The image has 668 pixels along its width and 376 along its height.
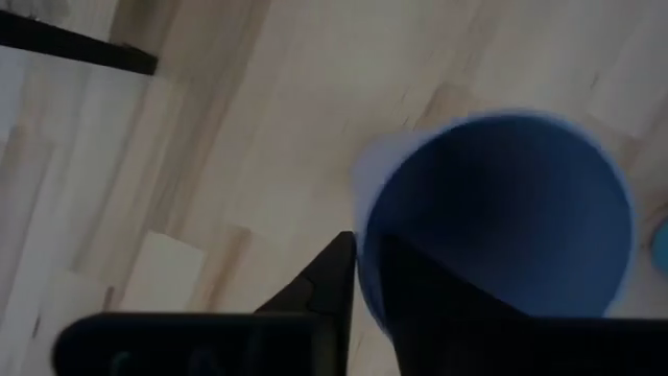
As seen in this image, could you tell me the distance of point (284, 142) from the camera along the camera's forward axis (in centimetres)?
21.2

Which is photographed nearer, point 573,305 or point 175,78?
point 573,305

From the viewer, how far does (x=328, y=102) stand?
207mm

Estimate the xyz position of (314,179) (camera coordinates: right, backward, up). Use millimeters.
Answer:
(-14, -217, 8)

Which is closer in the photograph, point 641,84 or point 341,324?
point 341,324

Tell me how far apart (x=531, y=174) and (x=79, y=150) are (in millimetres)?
250

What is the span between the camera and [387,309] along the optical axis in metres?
0.092

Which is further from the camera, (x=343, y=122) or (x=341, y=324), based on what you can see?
(x=343, y=122)

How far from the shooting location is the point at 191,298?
0.234 meters

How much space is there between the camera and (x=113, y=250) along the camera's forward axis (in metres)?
0.225

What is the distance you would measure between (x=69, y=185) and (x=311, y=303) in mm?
228

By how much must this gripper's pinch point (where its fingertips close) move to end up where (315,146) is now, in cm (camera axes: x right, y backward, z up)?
(-2.3, -10.3, 4.7)

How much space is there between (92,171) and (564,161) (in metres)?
0.252

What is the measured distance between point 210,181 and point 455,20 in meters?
0.179

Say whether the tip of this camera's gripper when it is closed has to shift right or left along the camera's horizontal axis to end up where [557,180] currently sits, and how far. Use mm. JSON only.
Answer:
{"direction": "right", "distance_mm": 65}

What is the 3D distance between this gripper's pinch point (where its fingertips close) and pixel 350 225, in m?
0.115

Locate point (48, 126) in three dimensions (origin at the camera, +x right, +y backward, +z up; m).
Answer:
(-0.178, -0.207, 0.040)

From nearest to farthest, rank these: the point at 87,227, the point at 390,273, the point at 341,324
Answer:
the point at 341,324 < the point at 390,273 < the point at 87,227

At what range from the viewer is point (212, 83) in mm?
203

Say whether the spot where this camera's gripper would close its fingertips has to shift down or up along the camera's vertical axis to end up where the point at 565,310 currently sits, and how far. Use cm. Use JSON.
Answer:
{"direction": "down", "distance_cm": 1.8}

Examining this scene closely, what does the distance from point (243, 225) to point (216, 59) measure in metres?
0.104

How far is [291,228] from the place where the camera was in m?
0.224

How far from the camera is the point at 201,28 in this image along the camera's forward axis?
196 millimetres

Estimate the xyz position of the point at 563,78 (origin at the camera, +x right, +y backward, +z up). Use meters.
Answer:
(0.140, -0.207, 0.069)

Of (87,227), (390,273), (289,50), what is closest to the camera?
(390,273)

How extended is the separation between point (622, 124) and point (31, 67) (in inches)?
14.40

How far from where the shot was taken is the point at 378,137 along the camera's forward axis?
212mm
